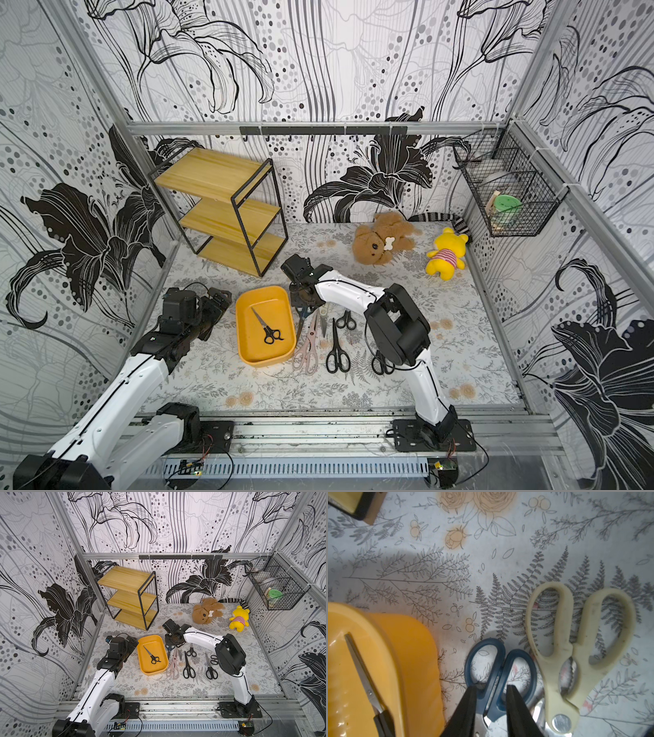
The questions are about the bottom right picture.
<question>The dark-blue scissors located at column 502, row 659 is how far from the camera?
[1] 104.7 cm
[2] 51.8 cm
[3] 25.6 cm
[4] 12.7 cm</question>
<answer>4</answer>
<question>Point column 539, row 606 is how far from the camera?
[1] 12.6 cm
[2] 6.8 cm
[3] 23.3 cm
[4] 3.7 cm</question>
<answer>1</answer>
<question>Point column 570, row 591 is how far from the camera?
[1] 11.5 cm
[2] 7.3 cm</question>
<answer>1</answer>
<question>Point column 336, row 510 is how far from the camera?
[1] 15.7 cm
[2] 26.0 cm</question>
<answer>1</answer>
